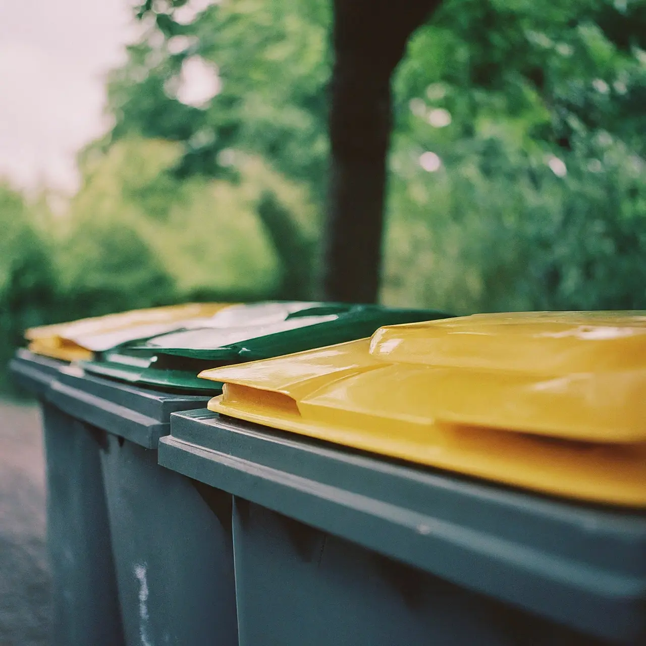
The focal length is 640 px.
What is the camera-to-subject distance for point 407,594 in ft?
3.28

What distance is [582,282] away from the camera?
25.2 ft

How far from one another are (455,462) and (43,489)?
5.19 meters

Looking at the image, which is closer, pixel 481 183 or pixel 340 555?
pixel 340 555

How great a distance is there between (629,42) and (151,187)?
24.0 ft

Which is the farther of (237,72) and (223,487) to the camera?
(237,72)

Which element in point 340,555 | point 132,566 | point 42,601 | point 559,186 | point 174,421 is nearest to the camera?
point 340,555

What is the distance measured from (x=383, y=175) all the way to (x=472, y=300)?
176 inches

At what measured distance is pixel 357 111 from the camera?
4.54 meters

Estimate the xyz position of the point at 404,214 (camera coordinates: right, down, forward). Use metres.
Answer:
(1.36, -1.82, 10.78)

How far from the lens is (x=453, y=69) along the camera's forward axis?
6230mm

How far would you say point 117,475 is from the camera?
1.85 m

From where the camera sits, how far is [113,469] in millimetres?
1886

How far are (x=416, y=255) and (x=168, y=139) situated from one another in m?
8.28

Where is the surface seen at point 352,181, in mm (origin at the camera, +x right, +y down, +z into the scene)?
(214, -1041, 4730)

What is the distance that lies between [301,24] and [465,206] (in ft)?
11.7

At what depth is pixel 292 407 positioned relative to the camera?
1.25 metres

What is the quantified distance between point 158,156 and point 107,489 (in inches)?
369

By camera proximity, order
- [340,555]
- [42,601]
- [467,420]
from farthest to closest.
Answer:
[42,601], [340,555], [467,420]

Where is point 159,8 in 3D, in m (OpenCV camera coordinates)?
(-1.17, -2.24, 4.58)

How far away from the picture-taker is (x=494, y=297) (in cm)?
877

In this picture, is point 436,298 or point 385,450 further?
point 436,298

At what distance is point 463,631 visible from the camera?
941 millimetres
